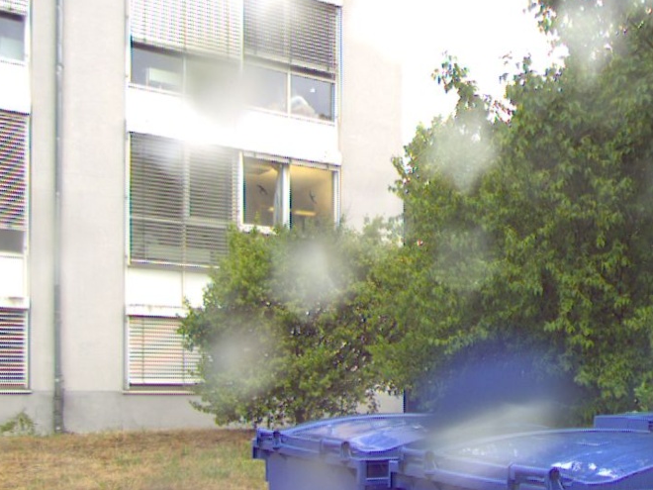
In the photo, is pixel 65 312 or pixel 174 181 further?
pixel 174 181

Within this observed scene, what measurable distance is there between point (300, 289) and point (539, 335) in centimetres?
592

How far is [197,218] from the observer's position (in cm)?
1835

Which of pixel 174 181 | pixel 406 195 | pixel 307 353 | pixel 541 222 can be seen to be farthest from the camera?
pixel 174 181

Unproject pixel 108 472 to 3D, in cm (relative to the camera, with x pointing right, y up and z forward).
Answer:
(-189, -191, 852)

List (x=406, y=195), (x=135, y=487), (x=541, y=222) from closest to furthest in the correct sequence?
(x=135, y=487) → (x=541, y=222) → (x=406, y=195)

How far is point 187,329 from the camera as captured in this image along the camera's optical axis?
579 inches

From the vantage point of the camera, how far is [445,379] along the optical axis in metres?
9.45

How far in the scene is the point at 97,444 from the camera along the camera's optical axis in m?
12.2

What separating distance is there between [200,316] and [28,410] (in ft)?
12.4

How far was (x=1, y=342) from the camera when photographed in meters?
16.2

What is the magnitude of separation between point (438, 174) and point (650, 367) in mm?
2990

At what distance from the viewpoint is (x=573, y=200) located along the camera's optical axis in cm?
907

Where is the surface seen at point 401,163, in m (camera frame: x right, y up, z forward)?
(0.79, 0.79, 10.25)

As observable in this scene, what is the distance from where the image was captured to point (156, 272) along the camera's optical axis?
17.9 metres

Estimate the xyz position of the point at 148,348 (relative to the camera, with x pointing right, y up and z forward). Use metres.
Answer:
(-3.13, -1.79, 17.57)

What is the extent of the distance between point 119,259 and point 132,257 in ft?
0.72

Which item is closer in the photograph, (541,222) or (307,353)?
(541,222)

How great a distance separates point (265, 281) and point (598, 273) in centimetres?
592

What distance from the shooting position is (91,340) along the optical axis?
1707cm

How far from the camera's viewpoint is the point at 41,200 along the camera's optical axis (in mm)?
16973

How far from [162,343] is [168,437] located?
4879mm

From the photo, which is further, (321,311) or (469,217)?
(321,311)
